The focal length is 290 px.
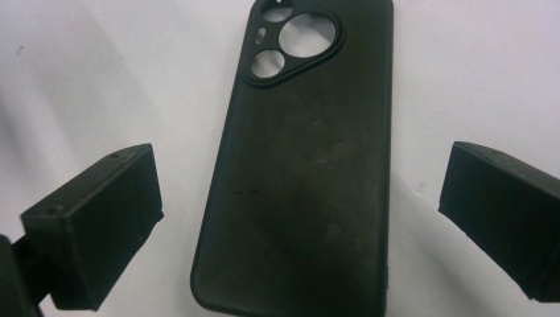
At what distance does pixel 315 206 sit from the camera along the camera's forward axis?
0.118 metres

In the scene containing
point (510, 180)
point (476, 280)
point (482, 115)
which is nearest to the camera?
point (510, 180)

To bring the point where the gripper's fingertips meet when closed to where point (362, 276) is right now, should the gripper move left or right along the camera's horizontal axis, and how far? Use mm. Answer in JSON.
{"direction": "right", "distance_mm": 22}

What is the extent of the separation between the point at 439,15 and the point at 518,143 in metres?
0.076

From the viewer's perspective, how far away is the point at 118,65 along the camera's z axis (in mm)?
182

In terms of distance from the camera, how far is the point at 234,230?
0.395 ft

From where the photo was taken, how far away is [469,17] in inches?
5.71

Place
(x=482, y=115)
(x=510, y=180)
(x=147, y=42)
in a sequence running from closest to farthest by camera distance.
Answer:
(x=510, y=180) → (x=482, y=115) → (x=147, y=42)

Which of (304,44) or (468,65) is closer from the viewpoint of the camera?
(468,65)

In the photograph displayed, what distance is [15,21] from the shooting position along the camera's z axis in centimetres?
21.8

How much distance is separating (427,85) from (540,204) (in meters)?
0.088

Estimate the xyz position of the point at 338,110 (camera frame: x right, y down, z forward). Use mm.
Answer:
(27, -22, 131)

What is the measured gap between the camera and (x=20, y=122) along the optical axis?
181 mm

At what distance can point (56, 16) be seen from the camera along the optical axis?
21.1cm

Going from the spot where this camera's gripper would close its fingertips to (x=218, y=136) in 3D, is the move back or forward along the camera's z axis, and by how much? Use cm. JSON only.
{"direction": "forward", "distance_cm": 3.6}

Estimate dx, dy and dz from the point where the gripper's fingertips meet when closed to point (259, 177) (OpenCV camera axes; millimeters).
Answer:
(-18, 2, 14)

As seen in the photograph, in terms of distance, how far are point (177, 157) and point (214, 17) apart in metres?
0.093

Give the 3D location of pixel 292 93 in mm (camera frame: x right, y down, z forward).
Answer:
(6, -31, 138)

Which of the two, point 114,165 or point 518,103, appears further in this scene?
point 518,103

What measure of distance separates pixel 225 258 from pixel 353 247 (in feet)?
0.169

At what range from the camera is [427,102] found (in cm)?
13.4

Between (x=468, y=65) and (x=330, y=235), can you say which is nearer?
(x=330, y=235)

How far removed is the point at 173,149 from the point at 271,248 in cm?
7.6

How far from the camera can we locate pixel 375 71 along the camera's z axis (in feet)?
0.440

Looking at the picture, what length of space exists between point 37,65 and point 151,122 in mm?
111

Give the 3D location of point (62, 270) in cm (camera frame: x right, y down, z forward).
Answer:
(-4.3, 2.2, 5.6)

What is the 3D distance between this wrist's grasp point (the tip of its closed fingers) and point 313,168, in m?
0.013
